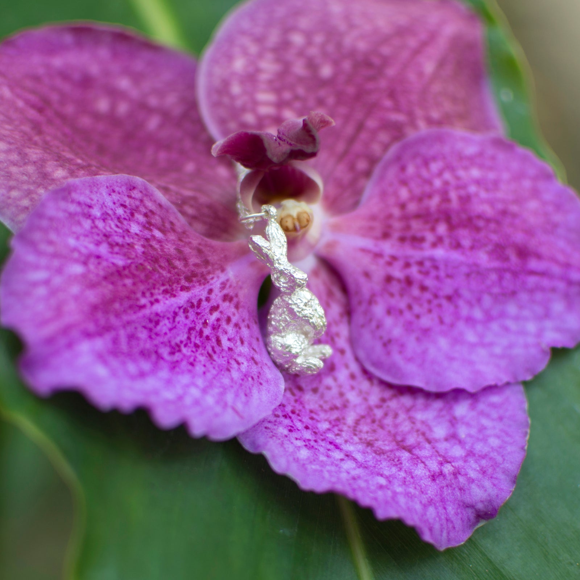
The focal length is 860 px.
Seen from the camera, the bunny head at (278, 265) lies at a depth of 0.114 m.
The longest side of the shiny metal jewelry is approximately 0.023 m.
